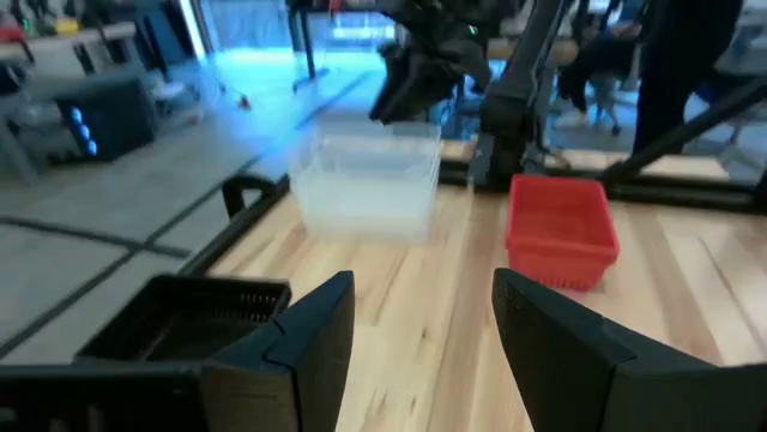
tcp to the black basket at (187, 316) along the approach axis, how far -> I'd say 26.3 cm.
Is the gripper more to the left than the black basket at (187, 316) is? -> No.
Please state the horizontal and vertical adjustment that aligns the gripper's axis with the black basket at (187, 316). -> Go 22.9 cm to the left and 18.7 cm down.
